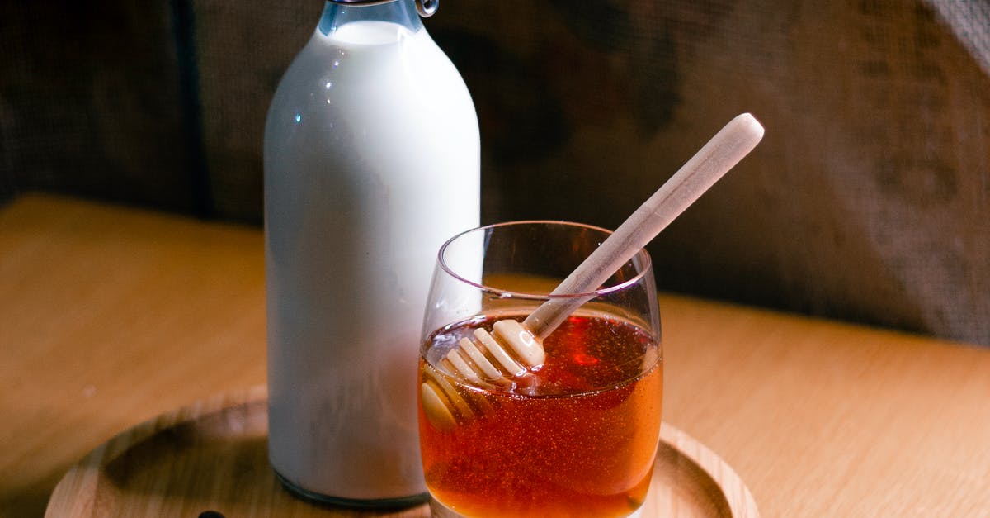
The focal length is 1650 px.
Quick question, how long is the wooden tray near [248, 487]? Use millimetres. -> close to 256 mm
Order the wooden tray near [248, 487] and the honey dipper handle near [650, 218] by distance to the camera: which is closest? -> The nearer one is the honey dipper handle.
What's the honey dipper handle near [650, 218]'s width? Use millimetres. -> Around 10 mm across.
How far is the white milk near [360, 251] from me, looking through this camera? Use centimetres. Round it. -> 56 cm from the camera.
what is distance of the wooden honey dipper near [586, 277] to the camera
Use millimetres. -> It's 543 mm away.
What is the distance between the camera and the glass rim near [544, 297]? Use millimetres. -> About 517 mm.
